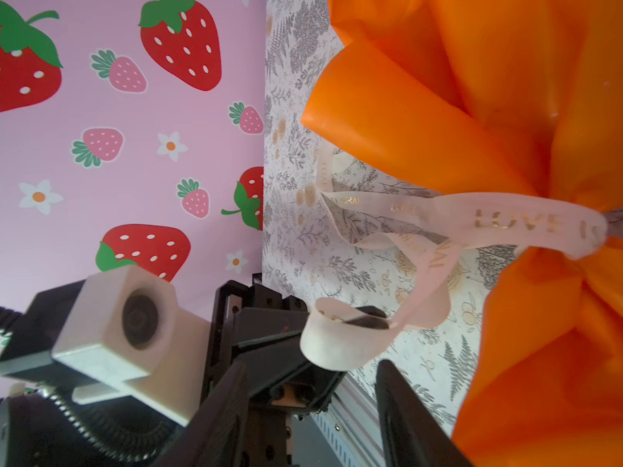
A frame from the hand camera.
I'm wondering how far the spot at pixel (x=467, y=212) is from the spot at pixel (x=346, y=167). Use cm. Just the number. 24.3
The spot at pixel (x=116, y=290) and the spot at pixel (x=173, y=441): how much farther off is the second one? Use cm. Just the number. 5.9
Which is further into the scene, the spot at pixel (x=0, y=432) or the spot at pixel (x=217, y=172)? spot at pixel (x=217, y=172)
